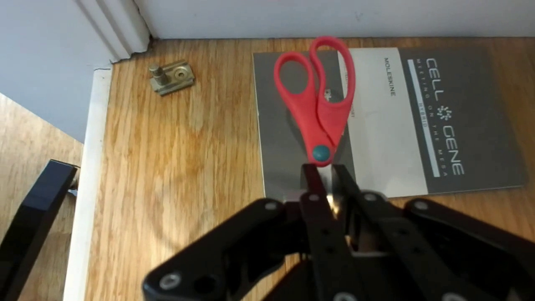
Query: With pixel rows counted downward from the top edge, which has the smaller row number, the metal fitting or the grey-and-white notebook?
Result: the metal fitting
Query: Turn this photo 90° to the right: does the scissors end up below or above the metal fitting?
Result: below
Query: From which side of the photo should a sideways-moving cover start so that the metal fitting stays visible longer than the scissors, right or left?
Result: right
